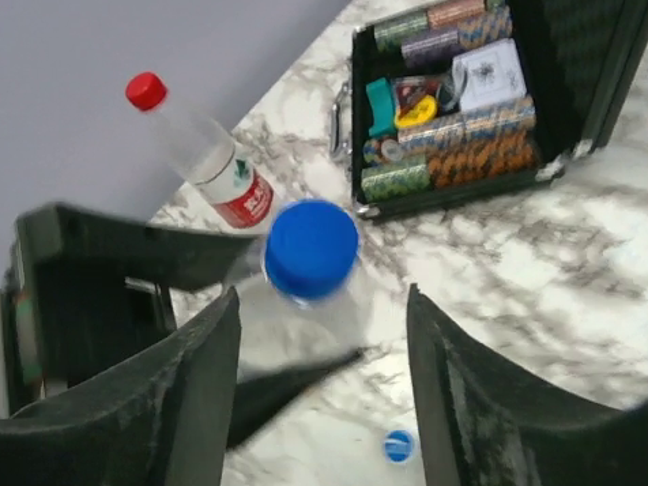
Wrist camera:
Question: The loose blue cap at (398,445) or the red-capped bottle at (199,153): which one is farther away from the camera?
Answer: The red-capped bottle is more distant.

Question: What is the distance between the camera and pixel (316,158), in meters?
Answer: Looks like 0.653 m.

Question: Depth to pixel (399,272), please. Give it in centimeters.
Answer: Close to 52.2 cm.

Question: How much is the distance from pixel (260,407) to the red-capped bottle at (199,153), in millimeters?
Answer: Best guess: 328 mm.

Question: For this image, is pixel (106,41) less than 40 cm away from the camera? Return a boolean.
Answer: false

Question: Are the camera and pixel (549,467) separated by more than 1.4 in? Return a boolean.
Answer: true

